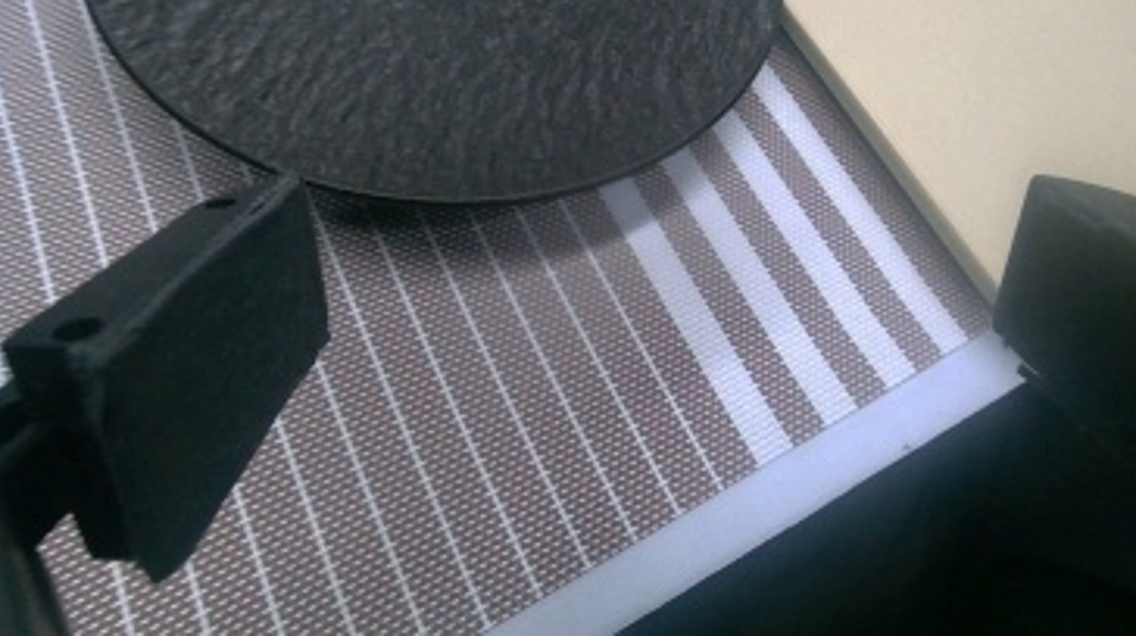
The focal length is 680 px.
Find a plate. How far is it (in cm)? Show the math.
Location: (426, 29)
Opposite edges: (107, 45), (772, 45)
Apparent size = 772 - 107 = 665 px
Real size: about 18.1 cm
Depth = focal length * real size / apparent size = 680 * 18.1 / 665 = 18.5 cm
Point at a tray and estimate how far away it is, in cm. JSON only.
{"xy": [1047, 29], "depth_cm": 25.8}
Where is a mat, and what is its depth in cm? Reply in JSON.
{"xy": [578, 400], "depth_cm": 17.4}
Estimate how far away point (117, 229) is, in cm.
17.2
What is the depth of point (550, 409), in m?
0.172
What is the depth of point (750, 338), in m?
0.190
